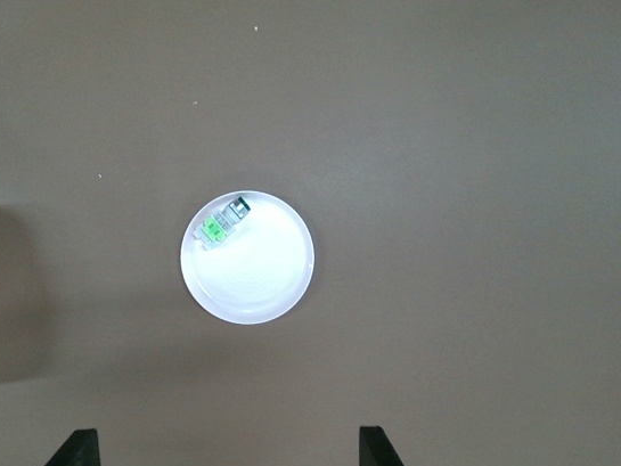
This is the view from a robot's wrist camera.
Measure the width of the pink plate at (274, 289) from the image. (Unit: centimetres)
18.7 centimetres
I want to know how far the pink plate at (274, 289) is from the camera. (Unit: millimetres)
627 millimetres
